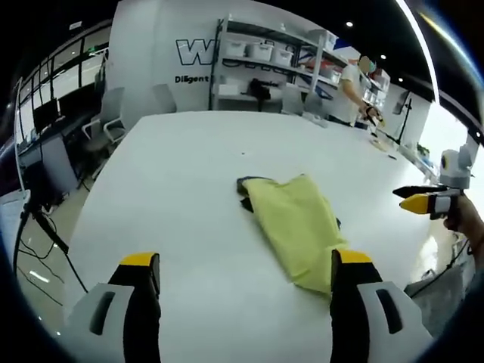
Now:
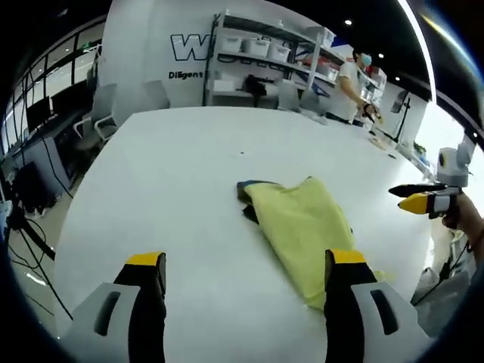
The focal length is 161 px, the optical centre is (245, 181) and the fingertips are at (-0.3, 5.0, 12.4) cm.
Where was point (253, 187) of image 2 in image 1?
[250, 181]
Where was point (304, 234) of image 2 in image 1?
[293, 223]
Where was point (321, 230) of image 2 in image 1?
[308, 219]
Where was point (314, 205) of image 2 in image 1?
[303, 198]
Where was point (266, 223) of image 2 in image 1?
[260, 213]
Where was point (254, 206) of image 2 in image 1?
[250, 198]
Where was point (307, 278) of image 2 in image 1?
[295, 260]
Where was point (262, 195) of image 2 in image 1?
[258, 189]
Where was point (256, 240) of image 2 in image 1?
[252, 228]
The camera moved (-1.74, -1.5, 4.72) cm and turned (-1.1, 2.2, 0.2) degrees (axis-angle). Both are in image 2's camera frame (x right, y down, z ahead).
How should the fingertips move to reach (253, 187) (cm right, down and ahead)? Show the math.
Match in image 1: (250, 181)
Lens distortion: small
Corrected for the turn = (250, 181) rotated by (1.1, -2.2, -0.2) degrees = (244, 178)
Shift in x = 244 - 253 = -9 px, too small to triangulate
Depth by eye ≈ 28.9 cm
Right of the camera = (x - centre x) × depth / focal length = (253 - 245) × 28.9 / 161 = 1.4 cm
Down from the camera = (y - centre y) × depth / focal length = (187 - 181) × 28.9 / 161 = 1.1 cm
From the fingertips = (right, down, depth) - fingertips = (1.4, 1.1, 28.9) - (-0.3, 5.0, 12.4) = (1.7, -3.9, 16.5) cm
Between the fingers? no
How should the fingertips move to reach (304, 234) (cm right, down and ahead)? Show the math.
Match in image 1: (293, 223)
Lens distortion: too large to triangulate
Depth by eye ≈ 23.6 cm
Right of the camera ≈ 9.4 cm
Down from the camera ≈ 8.6 cm
From the fingertips = (right, down, depth) - fingertips = (9.4, 8.6, 23.6) - (-0.3, 5.0, 12.4) = (9.7, 3.6, 11.2) cm
Between the fingers? no
